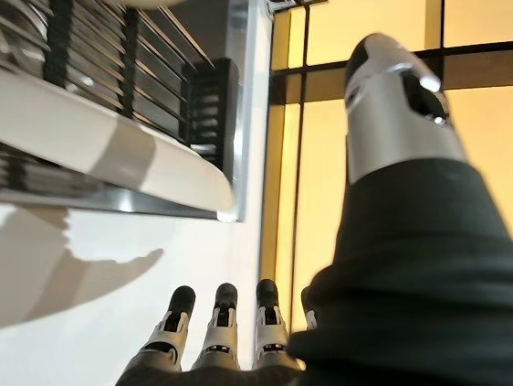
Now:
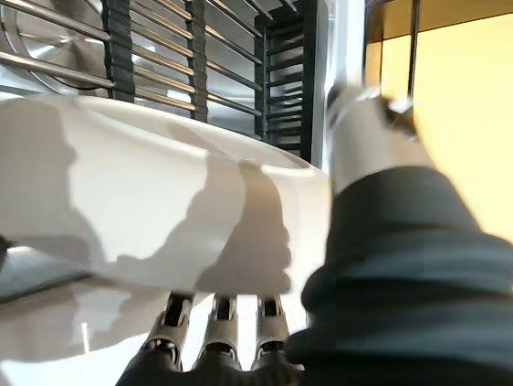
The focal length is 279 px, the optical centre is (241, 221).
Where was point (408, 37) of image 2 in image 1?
[298, 105]
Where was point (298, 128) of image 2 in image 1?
[213, 155]
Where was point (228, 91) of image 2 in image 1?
[155, 116]
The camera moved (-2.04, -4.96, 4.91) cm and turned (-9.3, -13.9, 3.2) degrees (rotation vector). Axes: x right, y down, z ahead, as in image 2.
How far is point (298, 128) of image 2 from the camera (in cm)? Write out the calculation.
Same point in image 1: (213, 155)
Lens distortion: small
Without the rotation = (213, 155) rotated by (9.3, 13.9, -3.2) degrees = (276, 104)
Shift in y = 104 − 128 = -24 px
Pixels from centre = 104 − 221 = -117 px
Depth = (focal length × move down − pixels from centre × move ahead) / shift = (279 × (-4.96) − (-117) × 4.91) / (-24) = (-1383.84 − (-574.47)) / (-24) = -809.37 / (-24) = 33.7 cm
